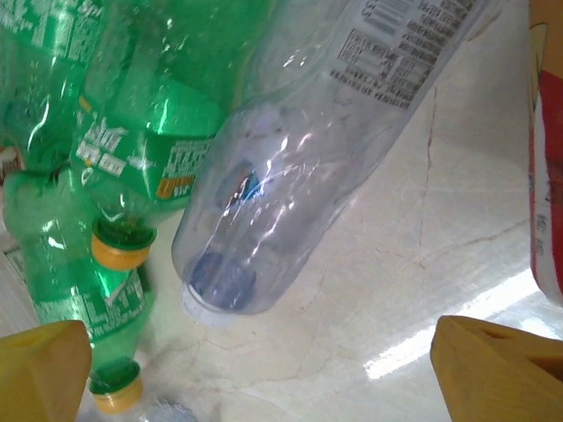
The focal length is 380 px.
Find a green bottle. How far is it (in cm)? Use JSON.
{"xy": [49, 212], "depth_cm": 20.0}
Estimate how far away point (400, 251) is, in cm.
15.9
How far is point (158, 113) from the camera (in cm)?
13.7
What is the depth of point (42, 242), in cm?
20.3
